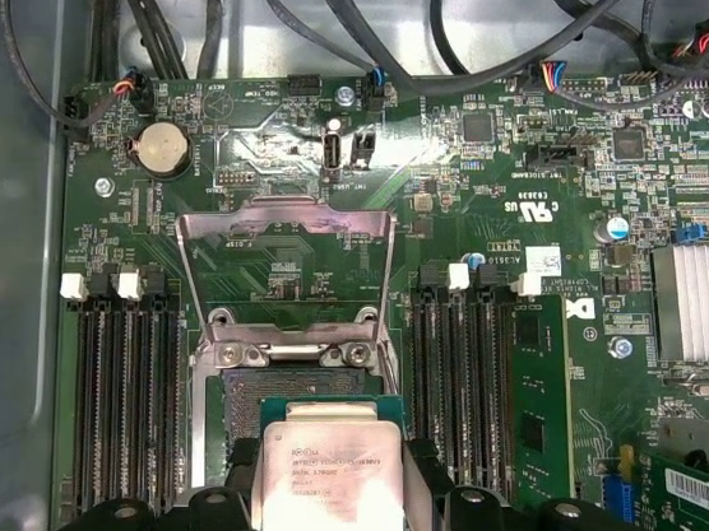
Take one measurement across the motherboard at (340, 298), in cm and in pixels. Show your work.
Actual span ≈ 21.8 cm
Opposite edges: (65, 301), (670, 295)
Span in pixels = sqrt((670 - 65)^2 + (301 - 295)^2) = 605 px
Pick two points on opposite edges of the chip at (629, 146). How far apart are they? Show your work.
Actual span ≈ 1.3 cm
Opposite edges: (629, 127), (629, 159)
Span in pixels = 159 - 127 = 32 px
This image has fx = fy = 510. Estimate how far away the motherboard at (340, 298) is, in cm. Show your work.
Distance = focal length * actual span / span in pixels = 510 * 21.8 / 605 = 18.4 cm
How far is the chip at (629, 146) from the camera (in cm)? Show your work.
Distance = focal length * actual span / span in pixels = 510 * 1.3 / 32 = 20.7 cm
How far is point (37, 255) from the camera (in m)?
0.18
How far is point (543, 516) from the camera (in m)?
0.10
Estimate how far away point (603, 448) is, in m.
0.18
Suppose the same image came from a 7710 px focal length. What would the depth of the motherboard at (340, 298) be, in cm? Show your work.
Distance = focal length * actual span / span in pixels = 7710 * 21.8 / 605 = 277.8 cm
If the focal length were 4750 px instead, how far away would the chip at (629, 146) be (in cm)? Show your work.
Distance = focal length * actual span / span in pixels = 4750 * 1.3 / 32 = 193.0 cm
